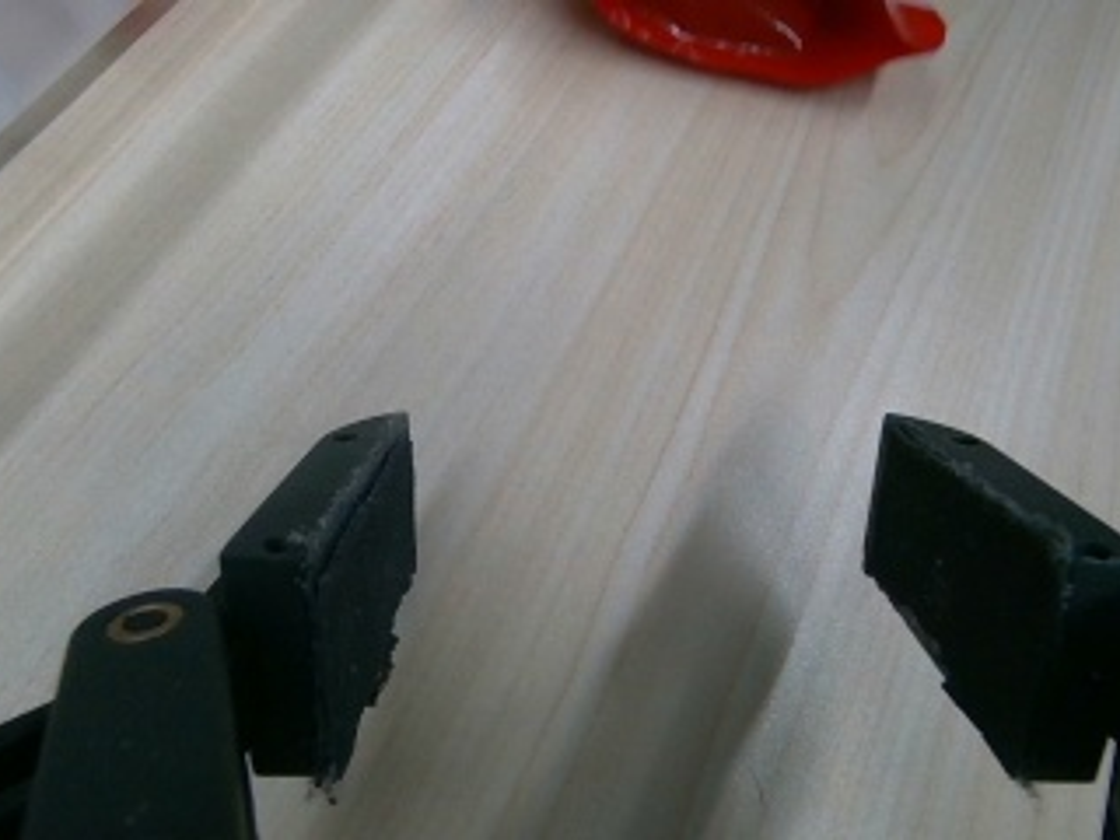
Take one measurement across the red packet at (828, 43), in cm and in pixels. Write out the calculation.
Real span ≈ 6.0 cm
Endpoints: (638, 43), (939, 43)
Apparent span = 939 - 638 = 301 px
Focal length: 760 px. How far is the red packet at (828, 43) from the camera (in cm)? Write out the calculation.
Depth = focal length * real span / apparent span = 760 * 6.0 / 301 = 15.1 cm
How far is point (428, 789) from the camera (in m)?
0.105
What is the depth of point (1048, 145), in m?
0.166
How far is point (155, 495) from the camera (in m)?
0.112
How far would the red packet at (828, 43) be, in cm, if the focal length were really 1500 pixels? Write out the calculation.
Depth = focal length * real span / apparent span = 1500 * 6.0 / 301 = 29.9 cm
